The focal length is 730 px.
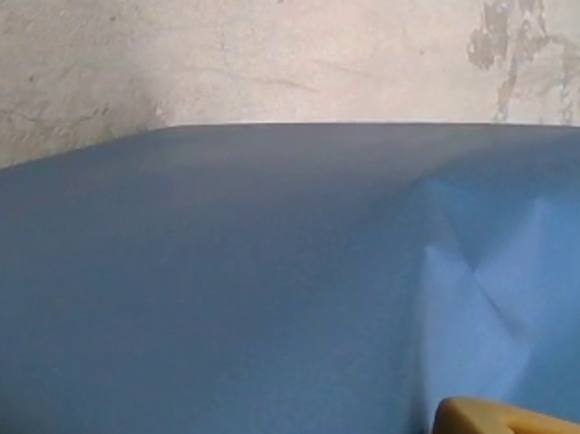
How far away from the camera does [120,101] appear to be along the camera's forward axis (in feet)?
0.786

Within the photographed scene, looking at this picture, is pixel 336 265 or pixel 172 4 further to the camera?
pixel 172 4

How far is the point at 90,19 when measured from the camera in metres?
0.226

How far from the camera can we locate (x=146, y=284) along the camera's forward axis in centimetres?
9.5

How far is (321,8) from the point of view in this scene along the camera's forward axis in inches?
12.88

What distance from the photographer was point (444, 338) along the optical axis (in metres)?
0.099

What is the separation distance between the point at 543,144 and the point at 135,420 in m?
0.104

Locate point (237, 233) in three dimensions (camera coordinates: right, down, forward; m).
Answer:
(-0.008, 0.002, 0.107)

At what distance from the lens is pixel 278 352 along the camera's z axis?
0.267 ft

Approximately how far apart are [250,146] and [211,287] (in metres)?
0.093

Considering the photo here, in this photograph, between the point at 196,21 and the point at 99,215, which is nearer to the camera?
the point at 99,215

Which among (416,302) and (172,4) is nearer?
(416,302)

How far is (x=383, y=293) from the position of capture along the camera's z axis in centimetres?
9.4

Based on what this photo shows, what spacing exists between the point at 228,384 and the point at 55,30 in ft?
0.565

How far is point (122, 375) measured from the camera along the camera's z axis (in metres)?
0.077

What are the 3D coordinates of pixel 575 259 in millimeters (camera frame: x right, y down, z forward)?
(46, 7, 128)

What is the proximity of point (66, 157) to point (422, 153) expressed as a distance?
0.116 meters

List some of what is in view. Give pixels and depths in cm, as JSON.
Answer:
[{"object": "paper", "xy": [198, 306], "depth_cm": 8.8}]
